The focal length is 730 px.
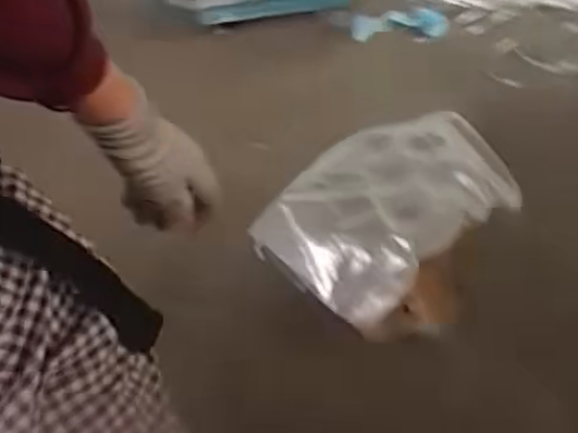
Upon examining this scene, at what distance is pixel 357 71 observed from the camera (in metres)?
1.816

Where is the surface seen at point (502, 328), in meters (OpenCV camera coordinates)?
(0.470, 0.245, 1.546)

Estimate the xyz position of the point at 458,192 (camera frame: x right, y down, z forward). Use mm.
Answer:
(275, -40, 1152)

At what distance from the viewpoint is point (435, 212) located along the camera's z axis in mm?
1137

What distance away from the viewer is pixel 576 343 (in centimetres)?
149.0

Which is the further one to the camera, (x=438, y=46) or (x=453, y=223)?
(x=438, y=46)

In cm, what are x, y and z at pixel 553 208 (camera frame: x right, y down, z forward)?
(56.4, -1.9, 149.2)

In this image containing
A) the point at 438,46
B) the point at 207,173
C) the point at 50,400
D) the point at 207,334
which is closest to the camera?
the point at 50,400

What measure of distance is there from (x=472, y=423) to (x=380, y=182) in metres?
0.652

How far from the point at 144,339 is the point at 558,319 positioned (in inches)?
48.16

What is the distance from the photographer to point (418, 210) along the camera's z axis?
3.767 feet

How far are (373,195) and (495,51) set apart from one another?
0.740 metres

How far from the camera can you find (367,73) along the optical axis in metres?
1.793

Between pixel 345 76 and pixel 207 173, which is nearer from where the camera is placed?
pixel 207 173

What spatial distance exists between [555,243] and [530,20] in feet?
2.086

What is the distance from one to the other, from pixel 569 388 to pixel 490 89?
0.709m

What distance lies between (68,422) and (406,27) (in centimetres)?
160.5

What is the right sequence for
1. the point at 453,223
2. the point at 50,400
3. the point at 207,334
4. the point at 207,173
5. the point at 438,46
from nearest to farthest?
the point at 50,400
the point at 207,173
the point at 453,223
the point at 207,334
the point at 438,46

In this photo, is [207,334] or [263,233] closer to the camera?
[263,233]

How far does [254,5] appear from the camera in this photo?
1946 millimetres

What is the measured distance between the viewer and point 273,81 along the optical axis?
184.6 cm

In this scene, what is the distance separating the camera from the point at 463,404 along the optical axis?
60.77 inches

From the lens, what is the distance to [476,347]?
61.42 inches
